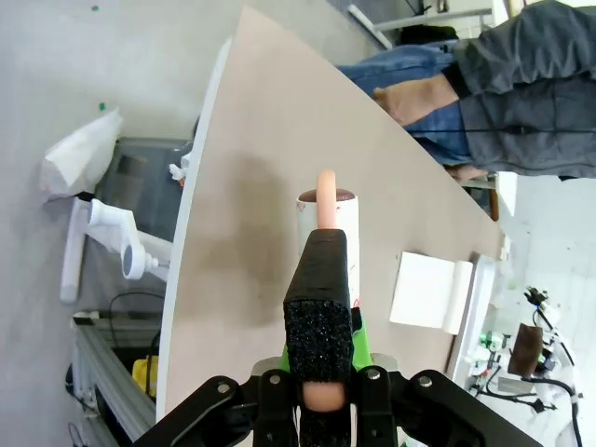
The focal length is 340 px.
- What is the distance between the camera and point (440,362)? Say it as you would aloud.
- Twenty-nine inches
- Point (382,310) or point (115,389): which one is farther away from the camera?
- Point (115,389)
- how far is point (224,269) from point (440,362) in real life
Say it as you would aloud.
- Twenty-seven inches
- So which is further, point (318,98) or point (459,133)?
- Point (459,133)
- What's the z-distance of point (224,269) from the camera? Say it as you would aloud.
- Ten inches
- what depth is point (264,292) at
Say it as you would aloud.
- Eleven inches
- Please estimate how far point (382,310) lies from point (264,292). Say it as you would aloud.
- Nine inches
